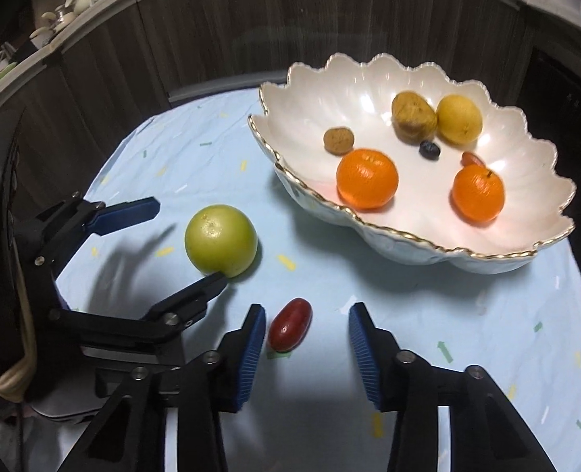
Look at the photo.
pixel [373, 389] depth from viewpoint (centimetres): 7.0
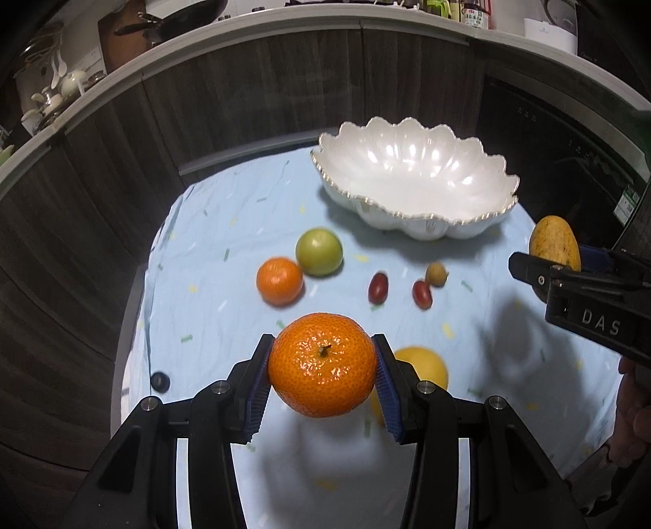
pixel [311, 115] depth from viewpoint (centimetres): 59.1
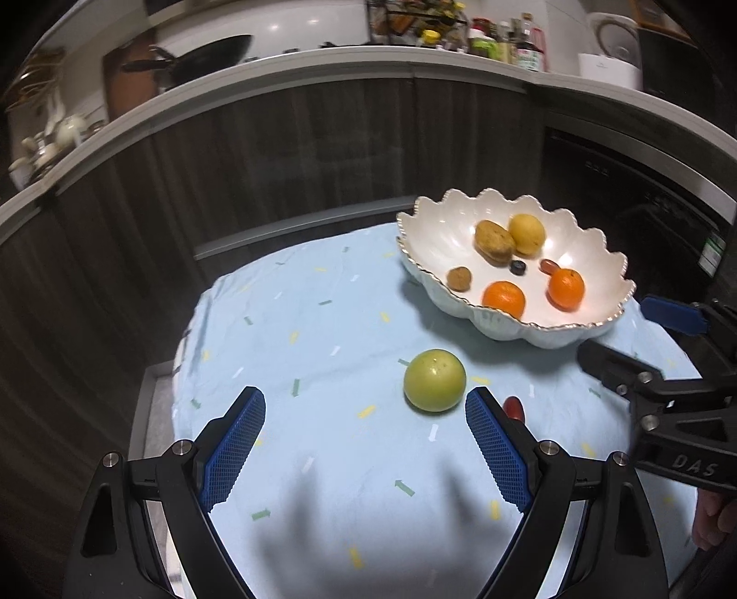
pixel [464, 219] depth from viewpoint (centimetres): 36.9
